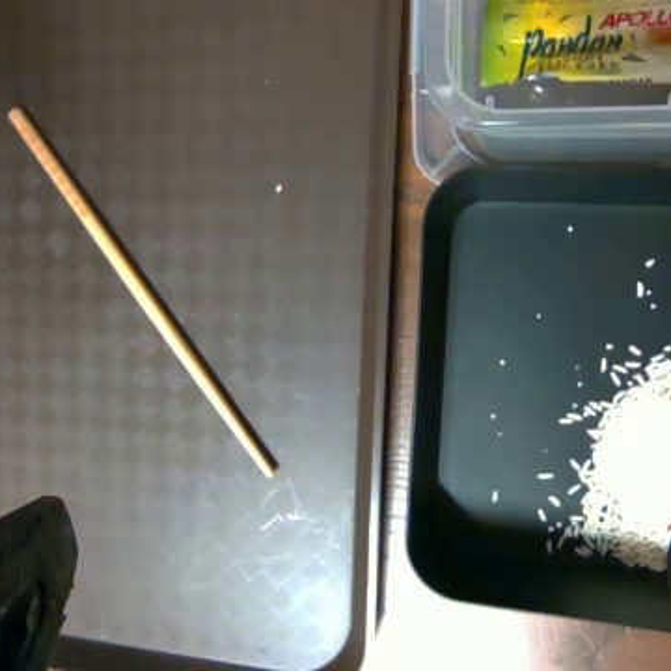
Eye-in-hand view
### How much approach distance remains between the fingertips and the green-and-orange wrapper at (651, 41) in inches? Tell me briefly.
About 7.8 inches.

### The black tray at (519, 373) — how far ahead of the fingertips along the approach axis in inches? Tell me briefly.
Approx. 7.1 inches.

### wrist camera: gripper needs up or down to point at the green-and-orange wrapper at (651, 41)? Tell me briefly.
I'd say up.

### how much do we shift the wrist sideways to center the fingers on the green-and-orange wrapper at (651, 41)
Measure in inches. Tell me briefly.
Maybe 4.5 inches right.

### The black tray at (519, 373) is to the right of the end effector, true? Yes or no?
yes

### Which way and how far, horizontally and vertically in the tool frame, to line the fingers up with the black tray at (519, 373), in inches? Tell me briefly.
Move the gripper 2.8 inches right and 2.6 inches down.

